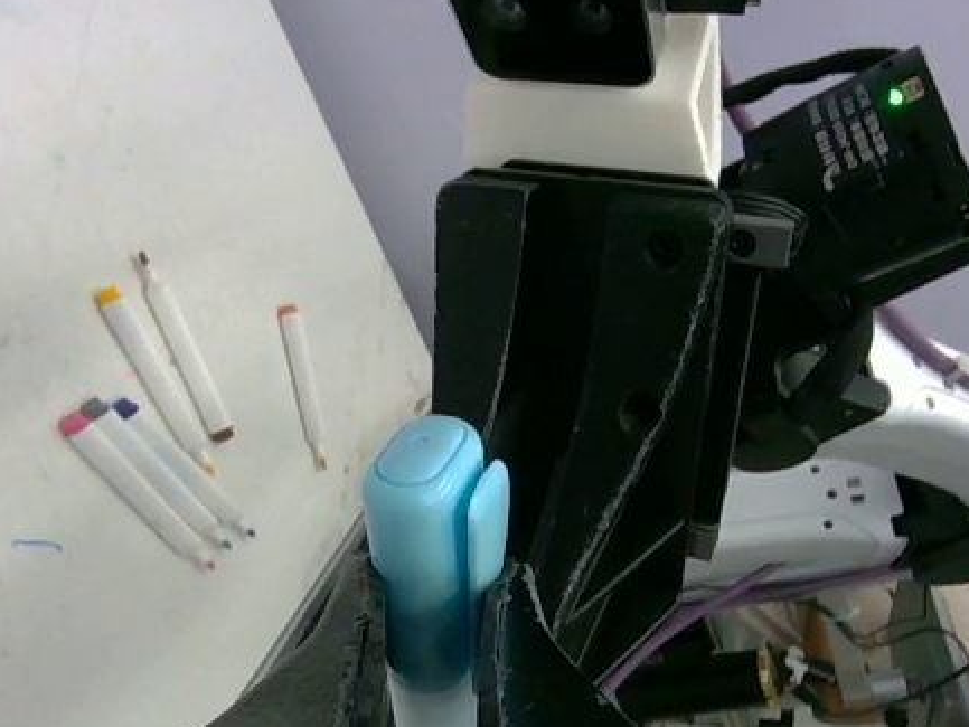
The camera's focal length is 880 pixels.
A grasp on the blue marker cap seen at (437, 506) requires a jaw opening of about two centimetres.
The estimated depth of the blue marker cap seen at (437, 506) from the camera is thirteen centimetres.
